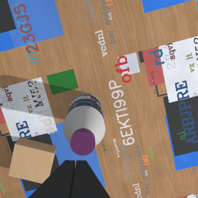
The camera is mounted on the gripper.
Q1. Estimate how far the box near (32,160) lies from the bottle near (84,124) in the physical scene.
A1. 18.6cm

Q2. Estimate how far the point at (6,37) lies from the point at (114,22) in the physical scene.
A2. 19.4cm

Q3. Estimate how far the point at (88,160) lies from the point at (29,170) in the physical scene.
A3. 11.4cm

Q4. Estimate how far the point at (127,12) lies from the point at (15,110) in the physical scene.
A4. 27.5cm

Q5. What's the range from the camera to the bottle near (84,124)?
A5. 29.3cm

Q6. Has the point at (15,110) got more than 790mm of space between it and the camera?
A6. no

